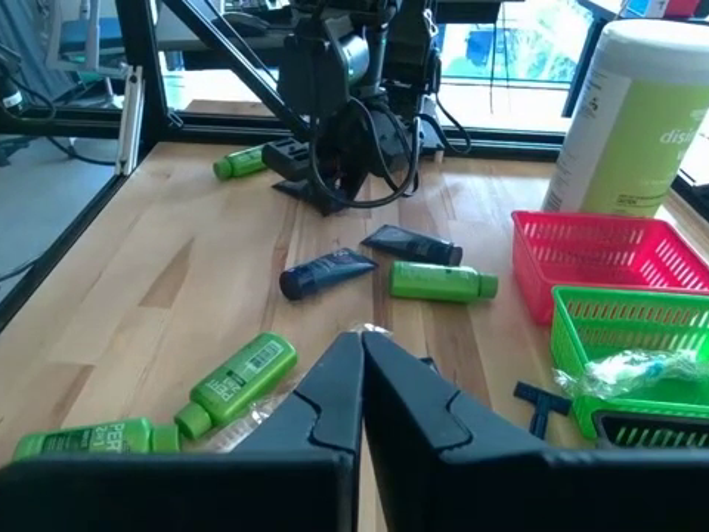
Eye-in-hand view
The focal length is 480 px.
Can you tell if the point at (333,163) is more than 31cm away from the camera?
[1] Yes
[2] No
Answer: [1] Yes
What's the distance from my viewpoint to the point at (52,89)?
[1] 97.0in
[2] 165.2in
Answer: [1] 97.0in
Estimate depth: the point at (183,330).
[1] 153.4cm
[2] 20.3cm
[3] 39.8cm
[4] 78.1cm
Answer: [3] 39.8cm
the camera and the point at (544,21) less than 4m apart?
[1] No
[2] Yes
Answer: [2] Yes
